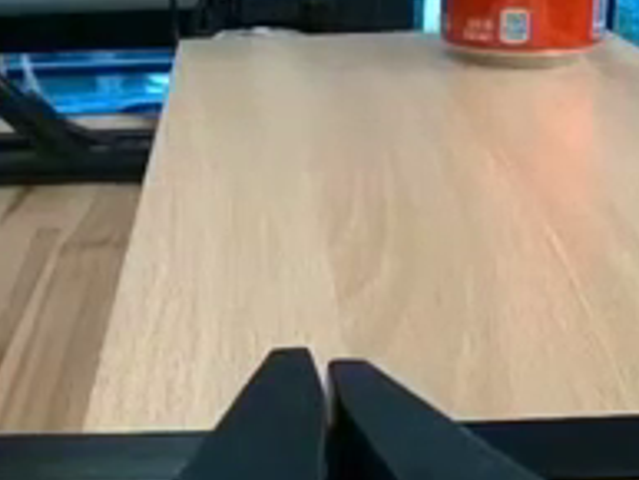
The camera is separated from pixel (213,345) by 21 centimetres.
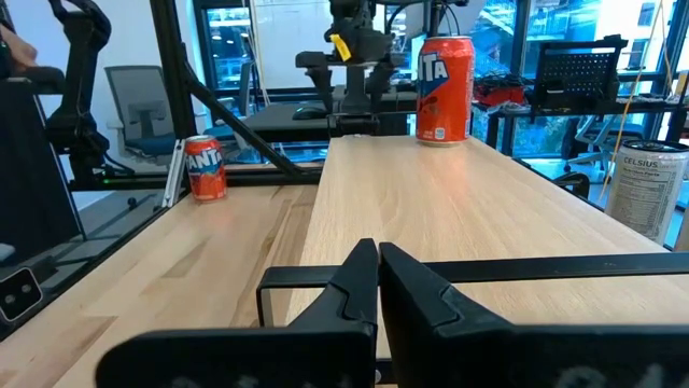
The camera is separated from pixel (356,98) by 66 centimetres.
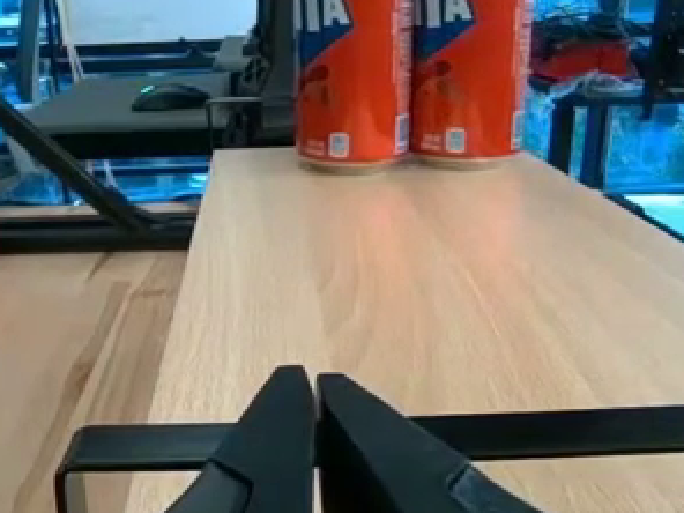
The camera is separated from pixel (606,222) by 34 centimetres.
